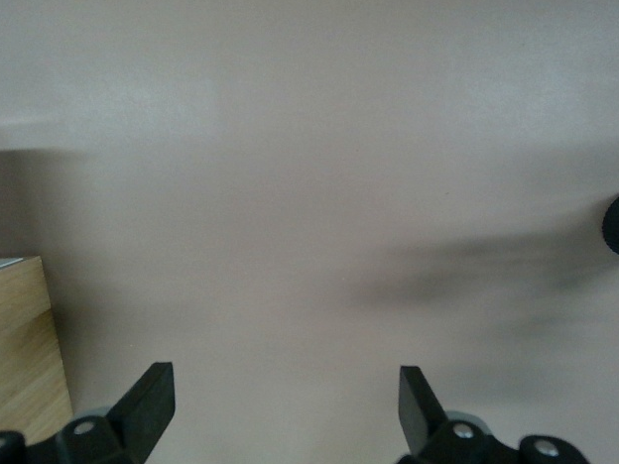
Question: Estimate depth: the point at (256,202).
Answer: 49.8cm

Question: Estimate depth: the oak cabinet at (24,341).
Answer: 48.4cm

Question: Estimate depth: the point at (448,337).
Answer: 53.1cm

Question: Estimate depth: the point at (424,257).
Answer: 50.9cm

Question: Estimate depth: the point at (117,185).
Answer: 49.7cm

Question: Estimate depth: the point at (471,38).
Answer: 45.5cm

